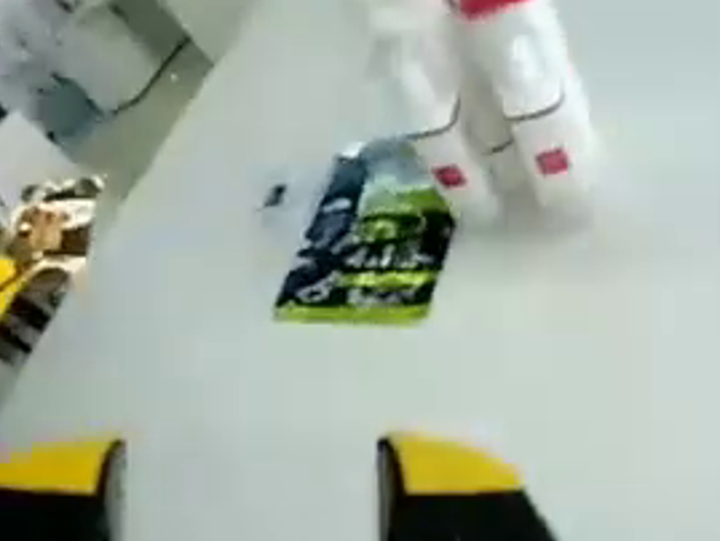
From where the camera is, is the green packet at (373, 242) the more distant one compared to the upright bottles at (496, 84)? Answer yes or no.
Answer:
yes
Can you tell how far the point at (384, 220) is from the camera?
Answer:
36.4 centimeters
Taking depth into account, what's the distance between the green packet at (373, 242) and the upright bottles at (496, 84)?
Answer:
14.8 centimeters
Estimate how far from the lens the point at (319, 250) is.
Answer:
38.2 centimeters
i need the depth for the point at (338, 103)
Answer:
50.0 centimeters
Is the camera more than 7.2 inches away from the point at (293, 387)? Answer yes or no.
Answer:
yes
